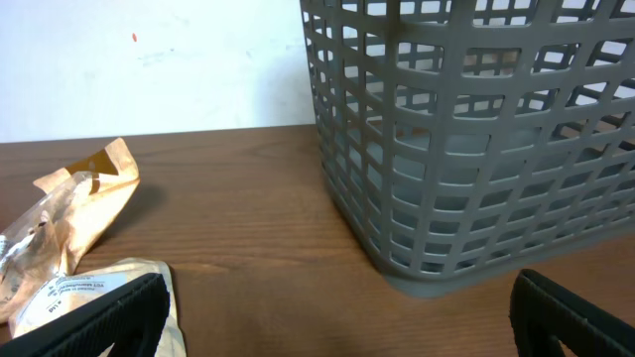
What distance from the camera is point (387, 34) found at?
0.178 meters

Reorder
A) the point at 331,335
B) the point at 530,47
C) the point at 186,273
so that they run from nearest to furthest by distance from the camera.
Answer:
the point at 530,47 → the point at 331,335 → the point at 186,273

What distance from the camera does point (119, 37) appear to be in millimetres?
513

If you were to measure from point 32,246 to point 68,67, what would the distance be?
1.254 feet

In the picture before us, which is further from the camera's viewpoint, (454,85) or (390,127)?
(390,127)

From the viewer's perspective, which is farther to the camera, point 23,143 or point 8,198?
point 23,143

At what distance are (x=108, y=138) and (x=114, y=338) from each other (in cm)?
62.7

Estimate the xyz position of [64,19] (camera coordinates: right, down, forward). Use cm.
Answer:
(-39.3, -24.6, 49.2)

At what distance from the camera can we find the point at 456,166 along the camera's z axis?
200 mm

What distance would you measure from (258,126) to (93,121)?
294 mm

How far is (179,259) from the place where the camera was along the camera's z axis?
0.333 meters

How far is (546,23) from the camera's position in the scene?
0.153 m

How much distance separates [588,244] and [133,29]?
68.1 cm

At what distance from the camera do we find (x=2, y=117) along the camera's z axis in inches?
21.81

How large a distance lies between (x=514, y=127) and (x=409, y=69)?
7.1 cm

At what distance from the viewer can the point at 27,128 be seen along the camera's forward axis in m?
0.568

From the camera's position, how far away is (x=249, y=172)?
48.0 cm

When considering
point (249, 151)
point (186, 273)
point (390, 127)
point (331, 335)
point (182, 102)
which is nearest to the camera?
point (390, 127)

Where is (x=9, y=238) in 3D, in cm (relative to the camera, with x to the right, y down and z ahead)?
(-26.4, 5.1, 27.2)

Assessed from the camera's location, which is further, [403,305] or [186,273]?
[186,273]

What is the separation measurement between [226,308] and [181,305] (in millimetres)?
42

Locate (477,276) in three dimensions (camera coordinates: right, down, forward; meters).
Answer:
(0.147, 0.091, 0.297)

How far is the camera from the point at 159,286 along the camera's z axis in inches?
3.62
